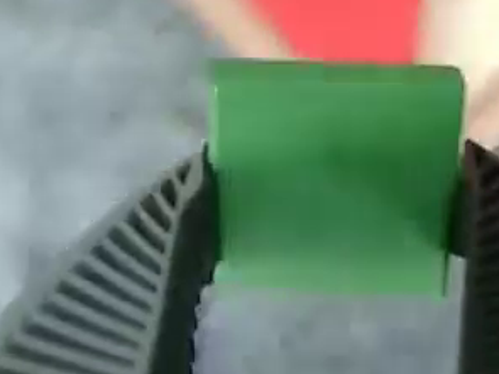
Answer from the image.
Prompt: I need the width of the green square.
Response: 3.7 centimeters

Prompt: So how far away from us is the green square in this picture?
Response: 11.7 centimeters

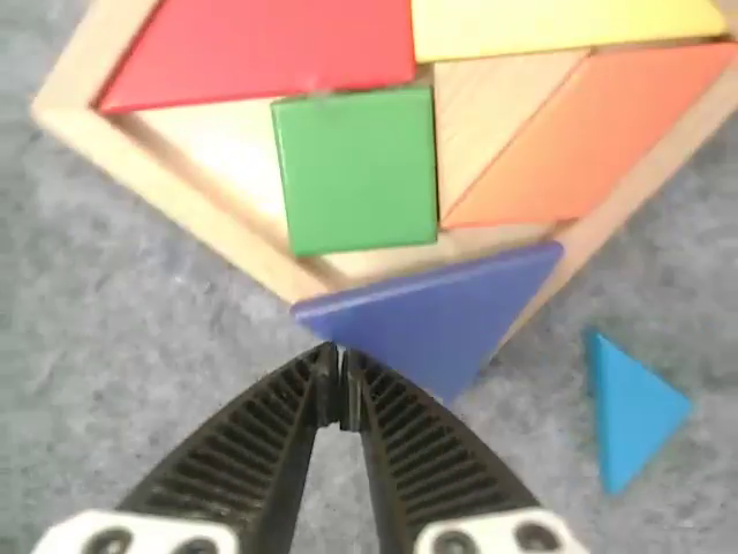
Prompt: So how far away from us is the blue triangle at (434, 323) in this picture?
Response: 12.4 centimeters

